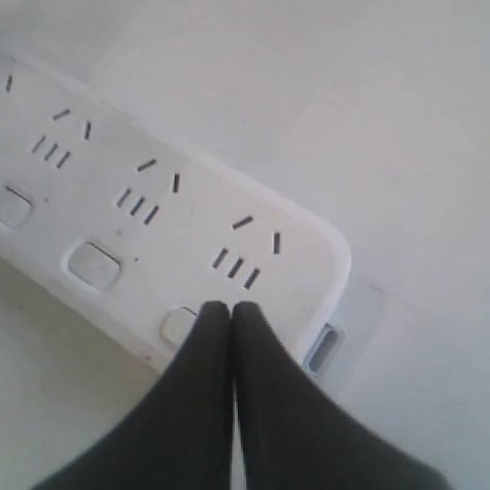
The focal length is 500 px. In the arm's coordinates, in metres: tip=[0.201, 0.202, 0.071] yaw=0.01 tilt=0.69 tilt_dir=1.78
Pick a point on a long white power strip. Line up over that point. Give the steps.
Long white power strip: at (138, 229)
Spot straight below the gripper: (243, 365)
Offset right in the image ≈ -0.030 m
Offset up in the image ≈ 0.039 m
Image right, in the arm's axes = (cos(yaw), sin(yaw)) = (cos(0.01), sin(0.01)) = (1.000, 0.010)
Image up, in the arm's axes = (-sin(yaw), cos(yaw)) = (-0.010, 1.000)
Move = offset right * image right + offset up * image up = -0.030 * (1.000, 0.010) + 0.039 * (-0.010, 1.000) = (-0.030, 0.039) m
Target = tip + move = (0.201, 0.202) + (-0.030, 0.039) = (0.171, 0.241) m
Length of the move = sqrt((-0.030)^2 + 0.039^2) = 0.049 m
Already lined up (within 0.02 m)? 0.049 >= 0.02, so no
